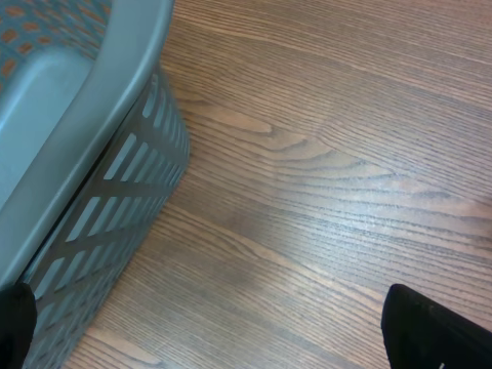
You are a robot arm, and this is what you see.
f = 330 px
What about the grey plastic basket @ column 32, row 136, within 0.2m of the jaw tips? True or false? False
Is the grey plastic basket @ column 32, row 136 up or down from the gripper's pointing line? Down
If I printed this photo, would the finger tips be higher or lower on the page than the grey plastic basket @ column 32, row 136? Lower
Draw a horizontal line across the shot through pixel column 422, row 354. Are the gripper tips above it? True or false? True
